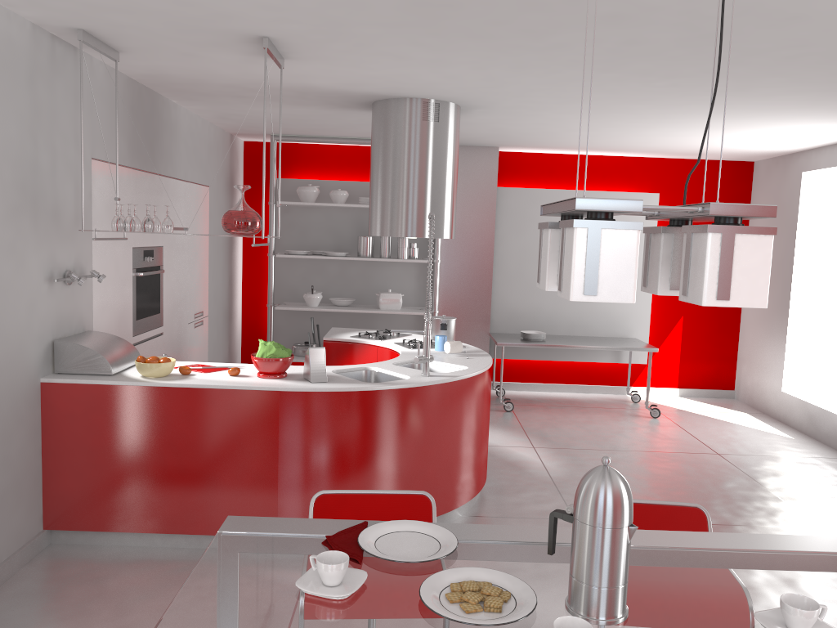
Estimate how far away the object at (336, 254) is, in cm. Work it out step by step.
Edges: (322, 253), (348, 254)
Real size ~ 25.3 cm
Size in pixels = sqrt((348 - 322)**2 + (254 - 253)**2) = 26 px
Focal length ~ 720 px
Depth = focal length * real size / size in pixels = 720 * 25.3 / 26 = 700.6 cm
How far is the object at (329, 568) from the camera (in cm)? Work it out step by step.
Edges: (310, 560), (349, 560)
Real size ~ 7.4 cm
Size in pixels = 349 - 310 = 39 px
Depth = focal length * real size / size in pixels = 720 * 7.4 / 39 = 136.6 cm
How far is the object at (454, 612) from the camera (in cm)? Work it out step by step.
Edges: (420, 597), (536, 597)
Real size ~ 21.4 cm
Size in pixels = 536 - 420 = 116 px
Depth = focal length * real size / size in pixels = 720 * 21.4 / 116 = 132.8 cm
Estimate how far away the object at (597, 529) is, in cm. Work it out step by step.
Edges: (607, 456), (592, 622)
Real size ~ 30.1 cm
Size in pixels = sqrt((607 - 592)**2 + (622 - 456)**2) = 167 px
Depth = focal length * real size / size in pixels = 720 * 30.1 / 167 = 129.8 cm
